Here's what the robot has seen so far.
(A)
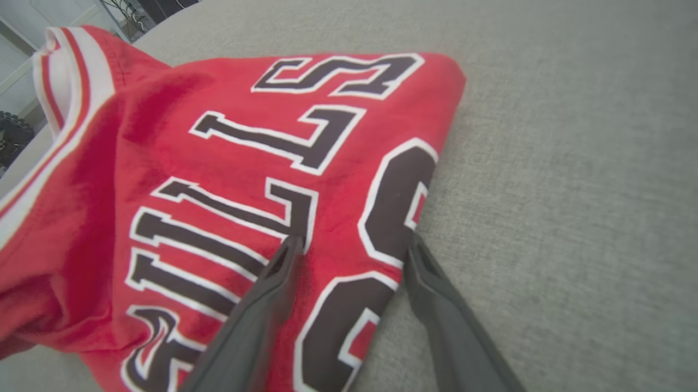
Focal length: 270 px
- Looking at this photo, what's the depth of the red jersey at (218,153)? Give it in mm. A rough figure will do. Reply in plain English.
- Maybe 105 mm.
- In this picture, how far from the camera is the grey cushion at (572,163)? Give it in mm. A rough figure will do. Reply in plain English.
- It's roughly 85 mm from the lens.
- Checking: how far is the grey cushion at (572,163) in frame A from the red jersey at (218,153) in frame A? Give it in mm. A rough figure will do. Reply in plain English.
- Looks like 125 mm.
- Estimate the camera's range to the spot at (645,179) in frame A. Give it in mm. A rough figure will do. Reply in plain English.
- I'd estimate 76 mm.
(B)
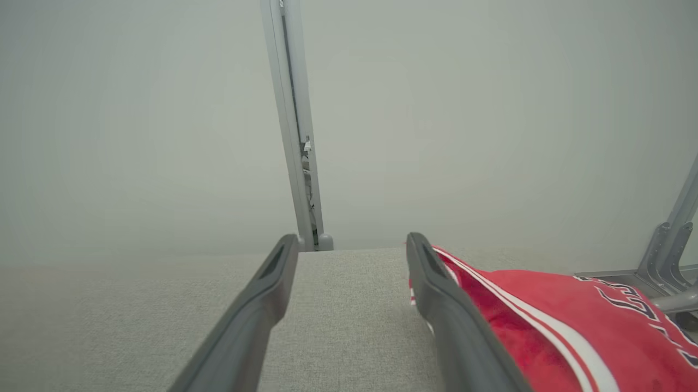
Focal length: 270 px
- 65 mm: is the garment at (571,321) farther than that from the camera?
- Yes
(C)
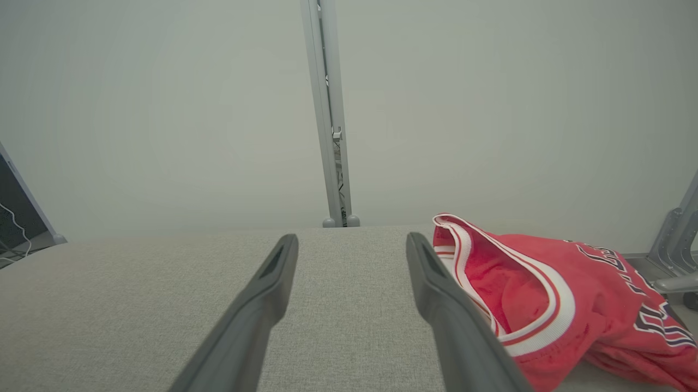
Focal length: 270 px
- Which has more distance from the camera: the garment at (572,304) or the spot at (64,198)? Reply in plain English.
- The spot at (64,198) is further.
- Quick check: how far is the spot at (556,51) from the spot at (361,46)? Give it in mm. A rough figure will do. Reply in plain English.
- 446 mm or so.
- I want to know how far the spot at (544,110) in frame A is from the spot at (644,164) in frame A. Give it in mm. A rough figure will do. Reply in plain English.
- That's roughly 36 mm.
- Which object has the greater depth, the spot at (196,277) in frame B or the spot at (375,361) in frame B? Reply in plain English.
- Probably the spot at (196,277) in frame B.
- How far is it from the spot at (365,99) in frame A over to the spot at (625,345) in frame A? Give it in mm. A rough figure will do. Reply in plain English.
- My estimate is 101 mm.
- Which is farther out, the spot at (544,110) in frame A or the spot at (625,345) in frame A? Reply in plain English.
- I'd go with the spot at (544,110) in frame A.
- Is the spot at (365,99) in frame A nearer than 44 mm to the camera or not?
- No
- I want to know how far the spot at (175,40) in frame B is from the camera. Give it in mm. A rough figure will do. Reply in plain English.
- The spot at (175,40) in frame B sits about 549 mm away.
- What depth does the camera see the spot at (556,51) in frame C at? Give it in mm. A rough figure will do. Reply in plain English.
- Looks like 591 mm.
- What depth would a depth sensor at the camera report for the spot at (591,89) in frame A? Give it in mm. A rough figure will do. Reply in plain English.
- The spot at (591,89) in frame A sits about 95 mm away.
